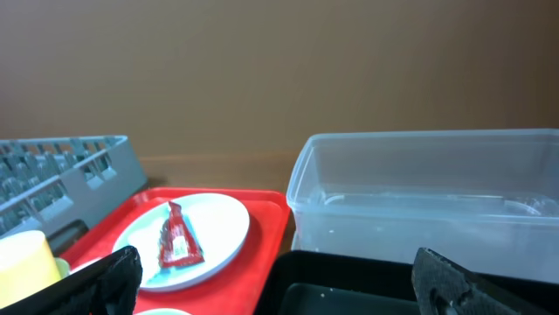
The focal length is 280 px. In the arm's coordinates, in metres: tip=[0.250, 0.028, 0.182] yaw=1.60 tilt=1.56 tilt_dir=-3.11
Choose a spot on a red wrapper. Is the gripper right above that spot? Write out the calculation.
Red wrapper: pixel (179, 248)
Where the gripper would land: below the image
Error right in the image: about -0.147 m
Error up in the image: about 0.201 m
Image right, in the arm's axes = (cos(yaw), sin(yaw)) = (cos(1.60), sin(1.60)) = (-0.029, 1.000)
Image up, in the arm's axes = (-sin(yaw), cos(yaw)) = (-1.000, -0.029)
Move = error right * image right + error up * image up = -0.147 * (-0.029, 1.000) + 0.201 * (-1.000, -0.029) = (-0.197, -0.153) m
New position = tip + move = (0.250, 0.028) + (-0.197, -0.153) = (0.053, -0.125) m
Distance to move = sqrt((-0.197)^2 + (-0.153)^2) = 0.249 m
Lined up (within 0.02 m)? 0.249 >= 0.02, so no
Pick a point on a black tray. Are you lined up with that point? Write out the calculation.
Black tray: pixel (319, 283)
Where the gripper would land: below the image
Error right in the image: about 0.021 m
Error up in the image: about 0.147 m
Image right, in the arm's axes = (cos(yaw), sin(yaw)) = (cos(1.60), sin(1.60)) = (-0.029, 1.000)
Image up, in the arm's axes = (-sin(yaw), cos(yaw)) = (-1.000, -0.029)
Move = error right * image right + error up * image up = 0.021 * (-0.029, 1.000) + 0.147 * (-1.000, -0.029) = (-0.148, 0.017) m
New position = tip + move = (0.250, 0.028) + (-0.148, 0.017) = (0.102, 0.045) m
Distance to move = sqrt((-0.148)^2 + 0.017^2) = 0.149 m
Lined up (within 0.02 m)? 0.149 >= 0.02, so no
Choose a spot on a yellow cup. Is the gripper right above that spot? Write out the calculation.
Yellow cup: pixel (30, 272)
Where the gripper would land: below the image
Error right in the image: about -0.252 m
Error up in the image: about 0.121 m
Image right, in the arm's axes = (cos(yaw), sin(yaw)) = (cos(1.60), sin(1.60)) = (-0.029, 1.000)
Image up, in the arm's axes = (-sin(yaw), cos(yaw)) = (-1.000, -0.029)
Move = error right * image right + error up * image up = -0.252 * (-0.029, 1.000) + 0.121 * (-1.000, -0.029) = (-0.114, -0.256) m
New position = tip + move = (0.250, 0.028) + (-0.114, -0.256) = (0.136, -0.228) m
Distance to move = sqrt((-0.114)^2 + (-0.256)^2) = 0.280 m
Lined up (within 0.02 m)? 0.280 >= 0.02, so no
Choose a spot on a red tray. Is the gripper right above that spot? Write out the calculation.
Red tray: pixel (225, 294)
Where the gripper would land: below the image
Error right in the image: about -0.082 m
Error up in the image: about 0.145 m
Image right, in the arm's axes = (cos(yaw), sin(yaw)) = (cos(1.60), sin(1.60)) = (-0.029, 1.000)
Image up, in the arm's axes = (-sin(yaw), cos(yaw)) = (-1.000, -0.029)
Move = error right * image right + error up * image up = -0.082 * (-0.029, 1.000) + 0.145 * (-1.000, -0.029) = (-0.143, -0.086) m
New position = tip + move = (0.250, 0.028) + (-0.143, -0.086) = (0.107, -0.058) m
Distance to move = sqrt((-0.143)^2 + (-0.086)^2) = 0.167 m
Lined up (within 0.02 m)? 0.167 >= 0.02, so no
